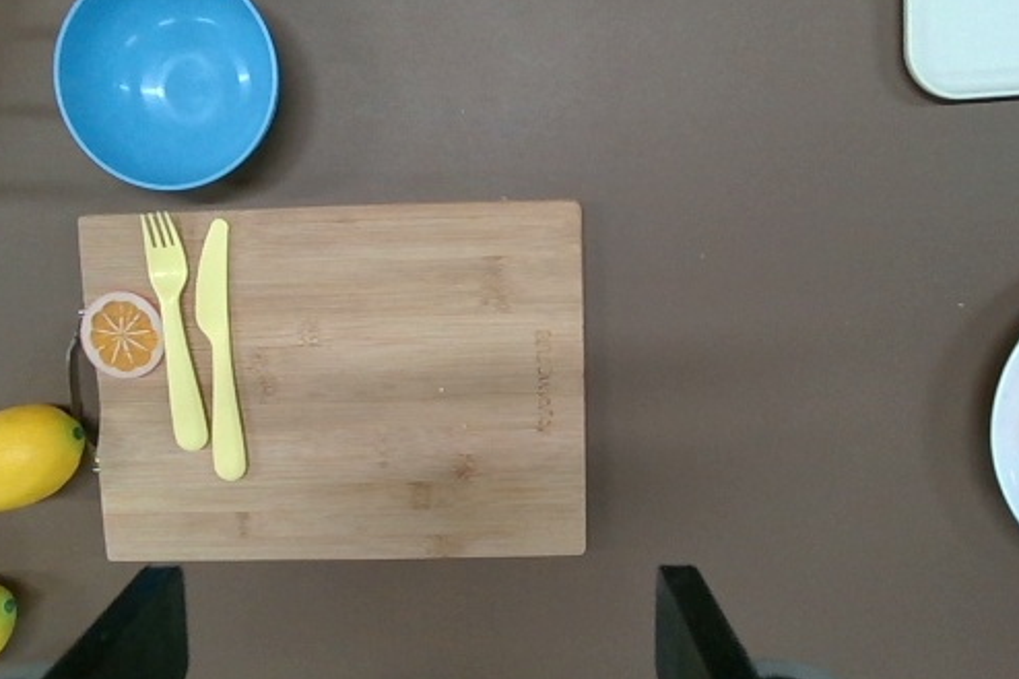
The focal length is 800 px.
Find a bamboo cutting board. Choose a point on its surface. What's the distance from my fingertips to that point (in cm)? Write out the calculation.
Where the fingertips would meet: at (422, 584), depth ≈ 16.4 cm
Bamboo cutting board: at (409, 335), depth ≈ 52.7 cm
Ahead = object depth - fingertip depth = 52.7 - 16.4 = 36.3 cm
Right of the fingertips ≈ -3.1 cm
Down from the fingertips ≈ -2.7 cm
Straight-line distance = √(ahead² + right² + down²) = √(36.3² + (-3.1)² + (-2.7)²) = 36.5 cm
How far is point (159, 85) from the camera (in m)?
0.513
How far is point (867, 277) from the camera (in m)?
0.527
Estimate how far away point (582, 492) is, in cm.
53.5
